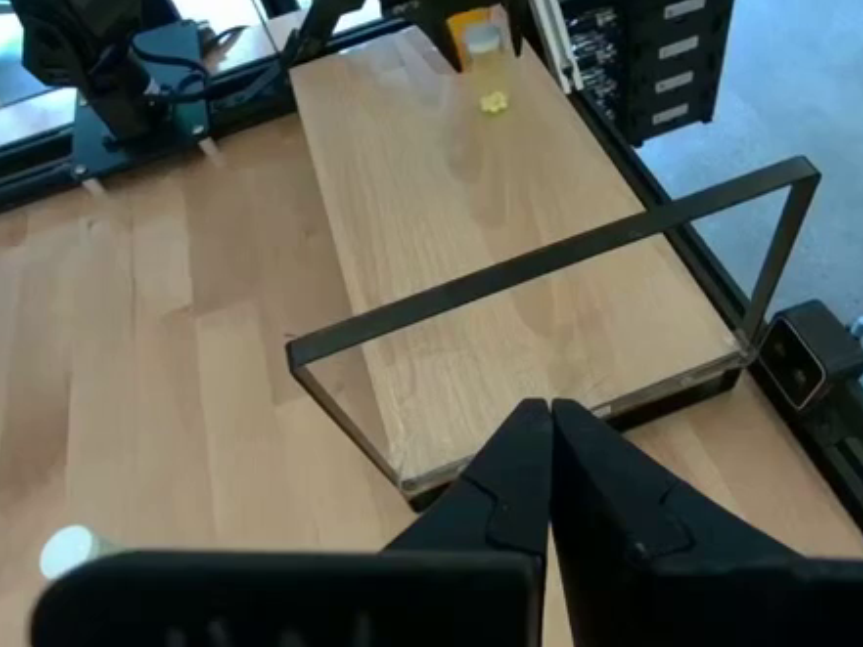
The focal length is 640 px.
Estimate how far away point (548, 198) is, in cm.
42.6
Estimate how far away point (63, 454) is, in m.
0.416
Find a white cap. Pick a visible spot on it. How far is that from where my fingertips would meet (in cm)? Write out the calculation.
Where the fingertips would meet: at (549, 434), depth ≈ 11.0 cm
White cap: at (75, 534), depth ≈ 31.6 cm
Forward = object depth − fingertip depth = 31.6 − 11.0 = 20.6 cm
Right of the fingertips ≈ -22.0 cm
Down from the fingertips ≈ 8.7 cm
Total distance = √(forward² + right² + down²) = √(20.6² + (-22.0)² + 8.7²) = 31.4 cm
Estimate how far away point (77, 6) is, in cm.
45.6
